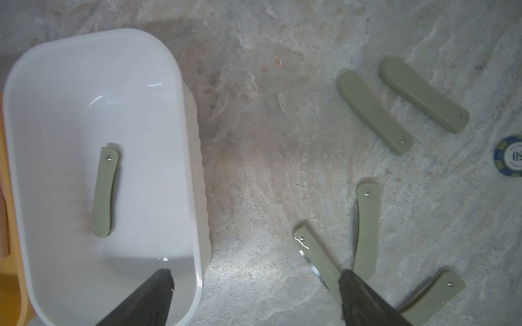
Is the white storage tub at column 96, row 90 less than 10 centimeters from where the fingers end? no
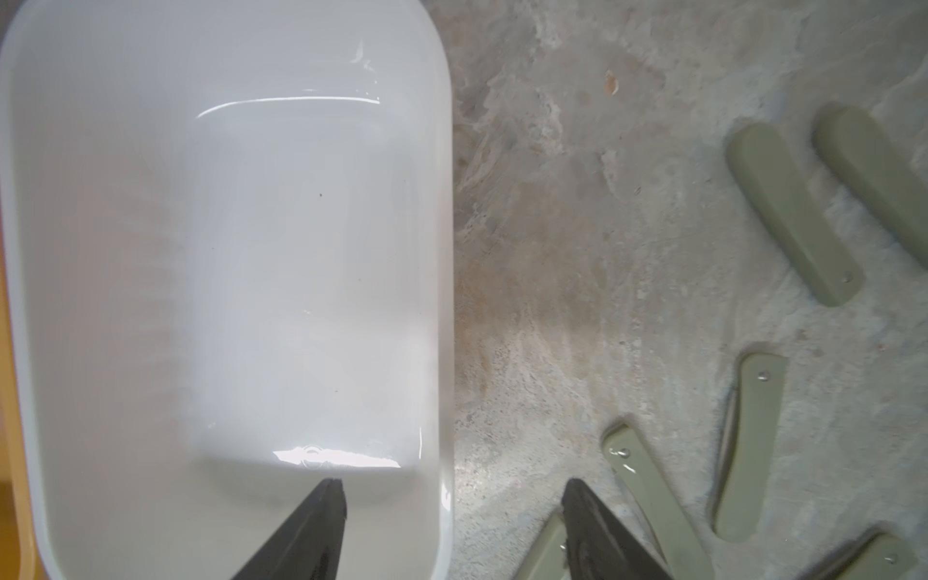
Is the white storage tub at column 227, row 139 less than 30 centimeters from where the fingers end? yes
